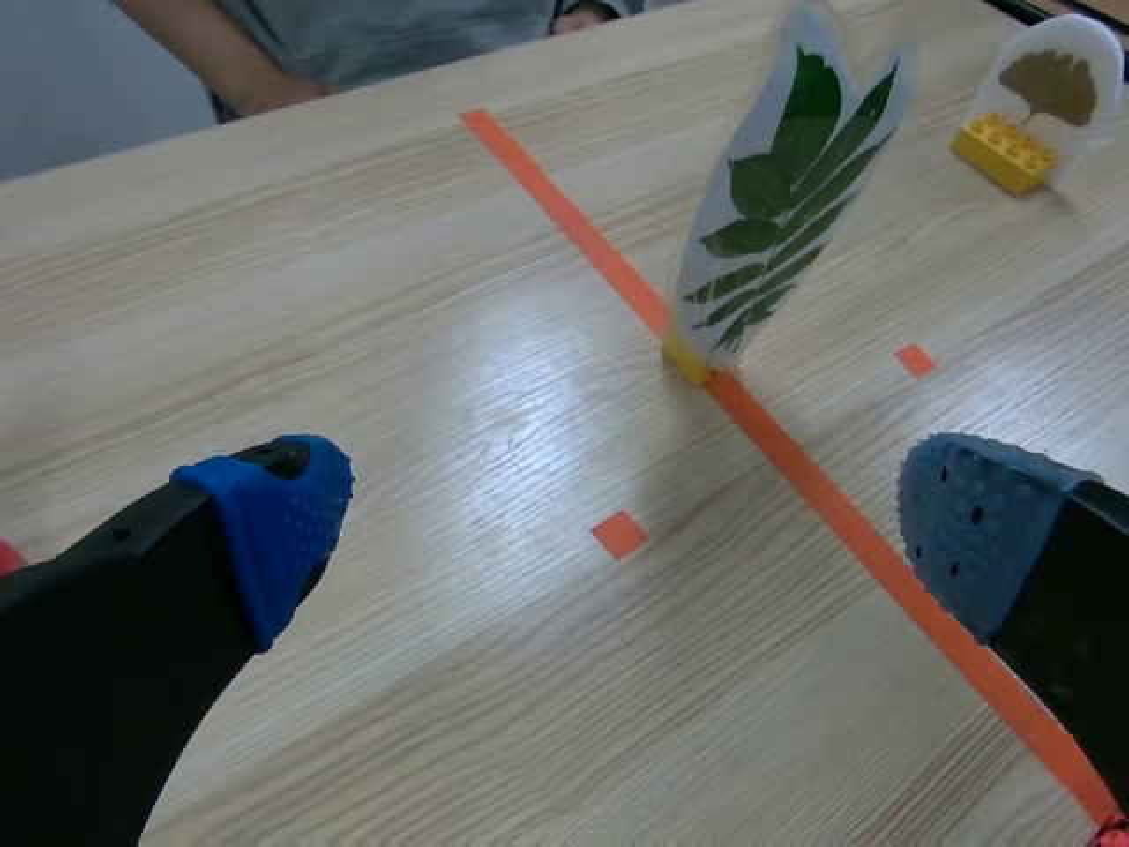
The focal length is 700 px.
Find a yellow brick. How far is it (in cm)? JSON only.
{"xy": [1004, 150], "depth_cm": 48.0}
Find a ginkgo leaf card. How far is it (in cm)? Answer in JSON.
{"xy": [1062, 66], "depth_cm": 44.7}
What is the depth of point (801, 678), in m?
0.30
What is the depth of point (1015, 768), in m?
0.29
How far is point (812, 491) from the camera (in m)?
0.35
